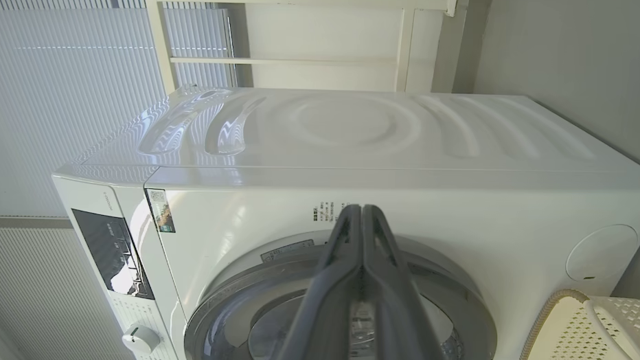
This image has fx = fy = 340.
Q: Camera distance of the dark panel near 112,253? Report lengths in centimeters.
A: The dark panel near 112,253 appears at a camera distance of 44.3 cm.
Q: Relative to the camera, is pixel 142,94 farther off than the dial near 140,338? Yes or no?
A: Yes.
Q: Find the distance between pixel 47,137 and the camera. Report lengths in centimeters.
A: From where the picture was taken, pixel 47,137 is about 114.1 cm away.
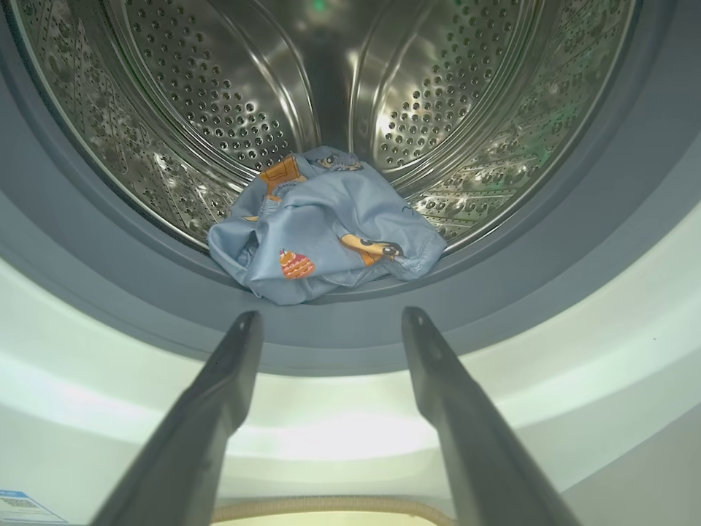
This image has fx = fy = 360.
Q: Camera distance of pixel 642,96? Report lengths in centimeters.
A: Pixel 642,96 appears at a camera distance of 15.5 cm.
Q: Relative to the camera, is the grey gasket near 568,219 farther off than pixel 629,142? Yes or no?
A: Yes.
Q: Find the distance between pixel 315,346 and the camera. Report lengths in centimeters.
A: From where the picture was taken, pixel 315,346 is about 21.2 cm away.
